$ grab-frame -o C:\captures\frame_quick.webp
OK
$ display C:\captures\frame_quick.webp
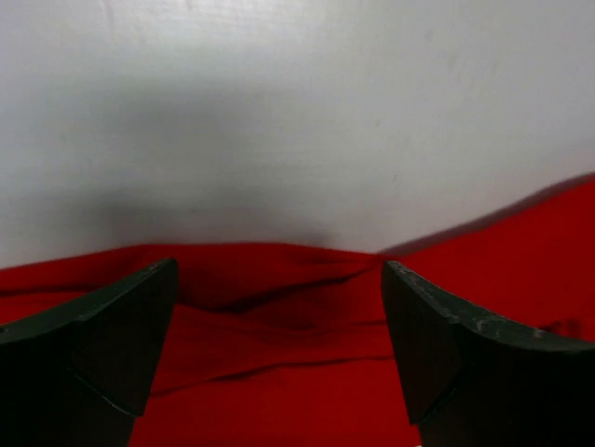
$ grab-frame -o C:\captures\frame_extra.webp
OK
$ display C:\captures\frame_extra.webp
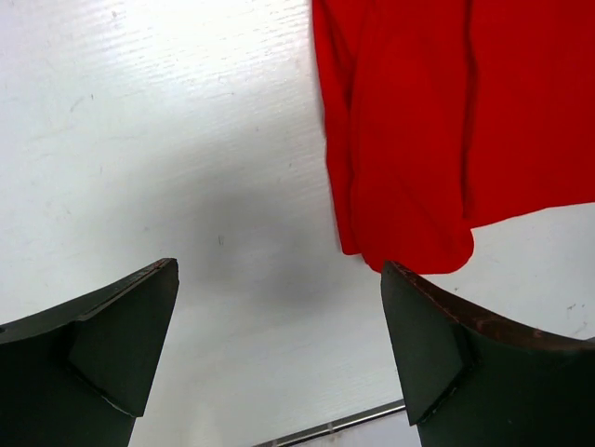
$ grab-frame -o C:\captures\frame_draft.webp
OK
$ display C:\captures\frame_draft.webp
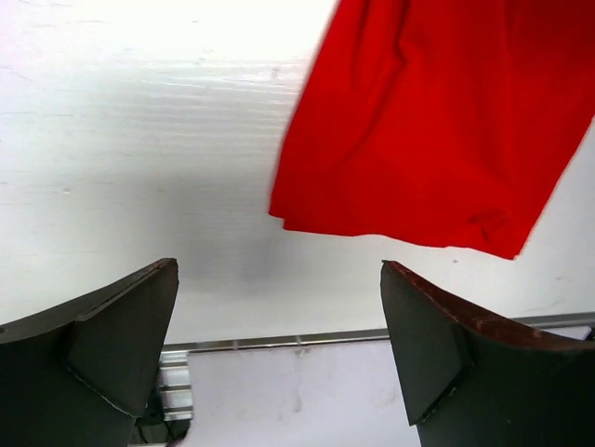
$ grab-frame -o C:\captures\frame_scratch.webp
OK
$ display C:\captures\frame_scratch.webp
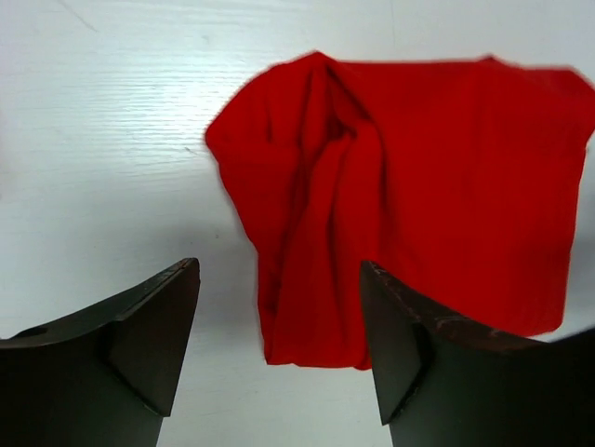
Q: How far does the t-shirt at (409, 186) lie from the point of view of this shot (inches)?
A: 9
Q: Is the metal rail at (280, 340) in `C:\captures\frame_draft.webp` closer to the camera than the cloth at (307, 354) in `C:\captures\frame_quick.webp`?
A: no
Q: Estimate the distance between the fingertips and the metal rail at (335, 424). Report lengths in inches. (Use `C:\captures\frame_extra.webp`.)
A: 10
